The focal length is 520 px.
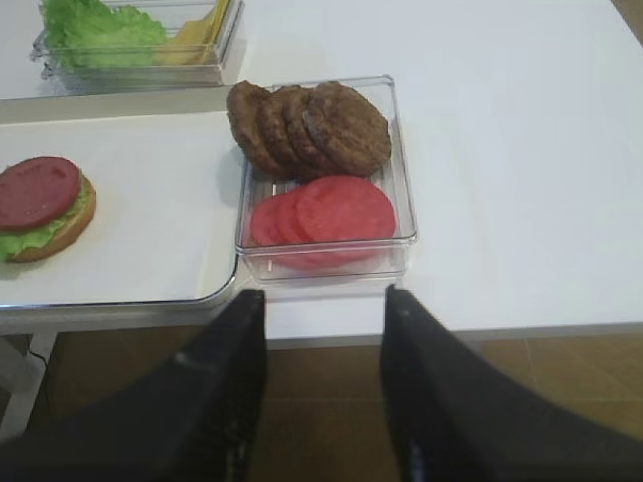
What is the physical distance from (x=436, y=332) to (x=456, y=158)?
404 mm

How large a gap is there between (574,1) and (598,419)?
86.8 centimetres

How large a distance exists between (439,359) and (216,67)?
48.8cm

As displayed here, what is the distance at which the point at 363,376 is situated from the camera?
3.998 feet

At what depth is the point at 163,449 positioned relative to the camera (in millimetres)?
56

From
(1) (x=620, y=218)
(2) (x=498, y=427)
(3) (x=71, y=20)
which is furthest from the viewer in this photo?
(3) (x=71, y=20)

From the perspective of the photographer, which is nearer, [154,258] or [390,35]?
[154,258]

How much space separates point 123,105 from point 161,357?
2.893 ft

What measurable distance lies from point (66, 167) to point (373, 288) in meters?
0.293

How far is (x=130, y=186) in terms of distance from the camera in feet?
1.593

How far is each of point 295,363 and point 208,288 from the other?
34.78 inches

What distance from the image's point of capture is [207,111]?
540mm

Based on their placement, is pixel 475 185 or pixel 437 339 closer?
pixel 437 339

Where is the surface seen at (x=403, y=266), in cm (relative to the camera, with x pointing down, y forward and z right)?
(2.0, 40.7, 6.4)

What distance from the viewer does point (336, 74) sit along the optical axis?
1.844ft

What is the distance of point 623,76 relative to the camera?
0.521 m

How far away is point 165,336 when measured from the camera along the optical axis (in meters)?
1.326

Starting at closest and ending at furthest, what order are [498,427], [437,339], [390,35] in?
[498,427] → [437,339] → [390,35]

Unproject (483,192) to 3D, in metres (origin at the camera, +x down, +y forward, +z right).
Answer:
(-0.042, 0.448, 0.140)

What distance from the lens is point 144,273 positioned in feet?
1.392

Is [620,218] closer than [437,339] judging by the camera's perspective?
No

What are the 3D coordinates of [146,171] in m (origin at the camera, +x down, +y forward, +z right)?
(-0.067, 0.495, -0.166)

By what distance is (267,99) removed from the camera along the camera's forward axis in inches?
17.47
